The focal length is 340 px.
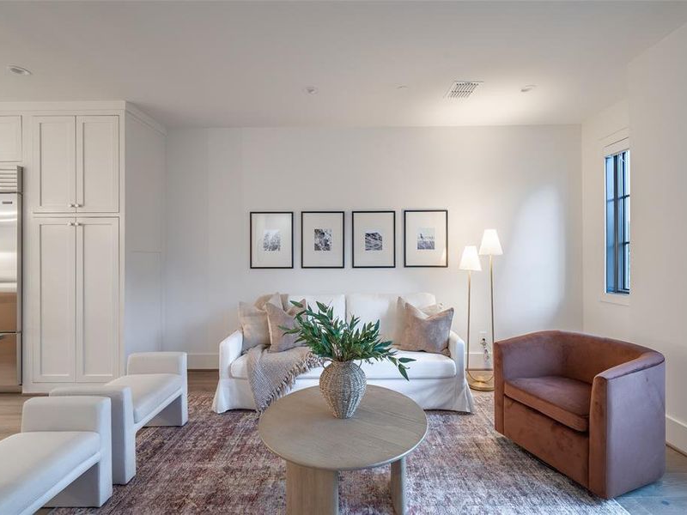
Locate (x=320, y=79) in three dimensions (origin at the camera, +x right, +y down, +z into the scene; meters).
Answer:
(-0.19, -1.49, 2.83)

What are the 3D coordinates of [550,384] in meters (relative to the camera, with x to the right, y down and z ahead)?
(1.37, 0.85, 2.21)

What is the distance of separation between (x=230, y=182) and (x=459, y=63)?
2.67 metres

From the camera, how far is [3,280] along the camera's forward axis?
3.25 metres

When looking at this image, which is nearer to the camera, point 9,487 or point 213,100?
point 9,487

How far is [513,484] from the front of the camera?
76.6 inches

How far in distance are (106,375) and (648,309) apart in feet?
15.5

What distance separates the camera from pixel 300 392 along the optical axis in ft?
7.10

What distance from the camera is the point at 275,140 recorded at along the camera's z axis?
12.9ft

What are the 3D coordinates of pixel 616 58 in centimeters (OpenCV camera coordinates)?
(210, -153, 256)

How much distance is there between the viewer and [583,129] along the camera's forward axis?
12.5ft

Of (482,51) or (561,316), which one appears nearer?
(482,51)

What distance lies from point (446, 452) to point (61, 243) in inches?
152

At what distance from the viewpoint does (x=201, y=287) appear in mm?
3955

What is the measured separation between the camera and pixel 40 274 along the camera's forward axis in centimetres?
330

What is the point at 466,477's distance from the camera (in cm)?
201

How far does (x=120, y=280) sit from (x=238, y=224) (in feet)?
4.23

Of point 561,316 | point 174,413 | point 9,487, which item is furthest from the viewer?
point 561,316

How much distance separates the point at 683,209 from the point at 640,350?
1.03 metres

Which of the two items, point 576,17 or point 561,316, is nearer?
point 576,17

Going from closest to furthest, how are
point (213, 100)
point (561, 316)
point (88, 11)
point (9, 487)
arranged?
point (9, 487), point (88, 11), point (213, 100), point (561, 316)

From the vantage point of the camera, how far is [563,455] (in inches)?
75.9

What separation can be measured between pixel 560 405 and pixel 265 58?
10.0 ft
